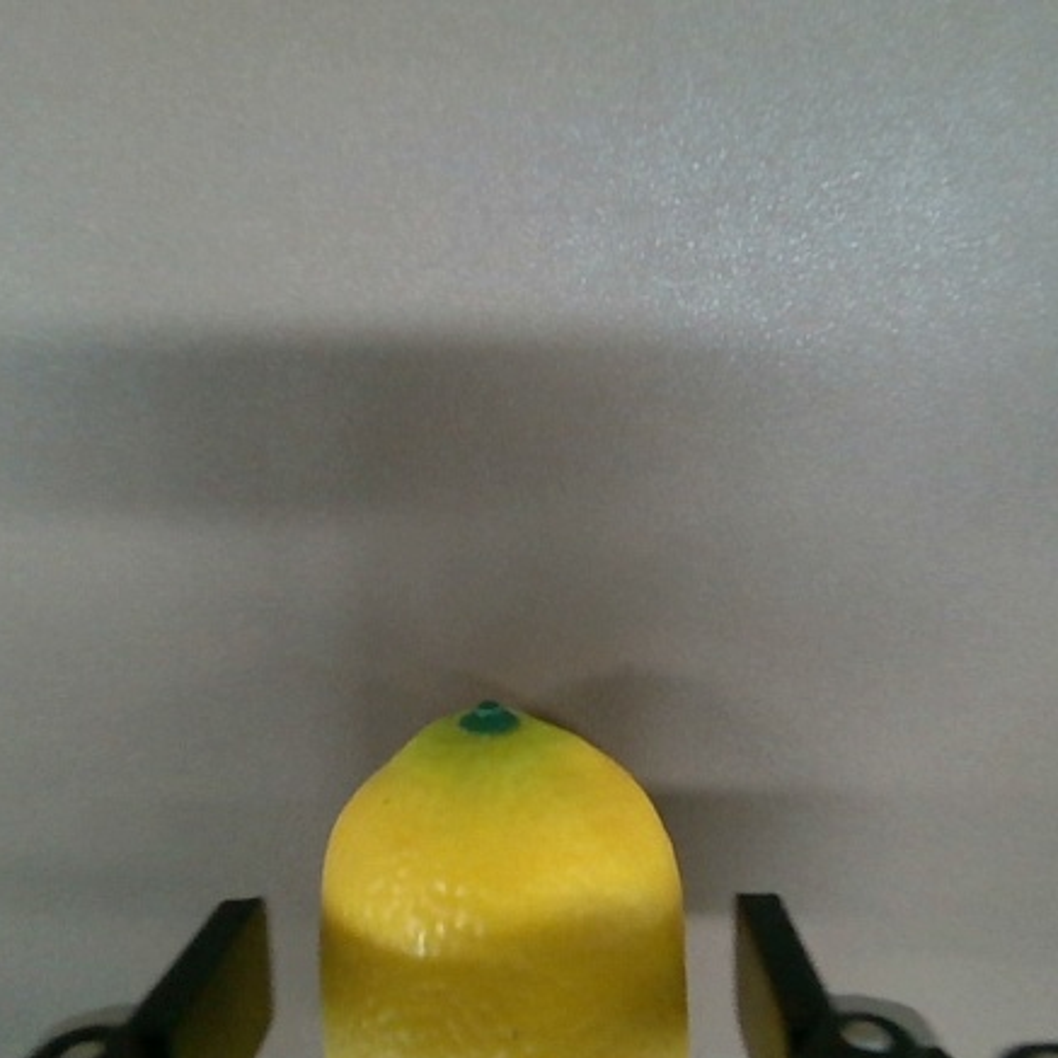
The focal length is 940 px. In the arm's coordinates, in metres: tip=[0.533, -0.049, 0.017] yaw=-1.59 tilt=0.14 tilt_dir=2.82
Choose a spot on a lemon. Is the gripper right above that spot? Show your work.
Lemon: at (499, 889)
Where the gripper would land: (508, 878)
Error right in the picture ≈ 0.004 m
Error up in the picture ≈ 0.031 m
Picture right, in the arm's axes = (cos(yaw), sin(yaw)) = (cos(-1.59), sin(-1.59)) = (-0.019, -1.000)
Picture up, in the arm's axes = (-sin(yaw), cos(yaw)) = (1.000, -0.019)
Move = error right * picture right + error up * picture up = 0.004 * (-0.019, -1.000) + 0.031 * (1.000, -0.019) = (0.031, -0.005) m
Goal = tip + move = (0.533, -0.049) + (0.031, -0.005) = (0.564, -0.054) m
Length of the move = sqrt(0.031^2 + (-0.005)^2) = 0.031 m
Lined up (within 0.02 m)? 0.031 >= 0.02, so no
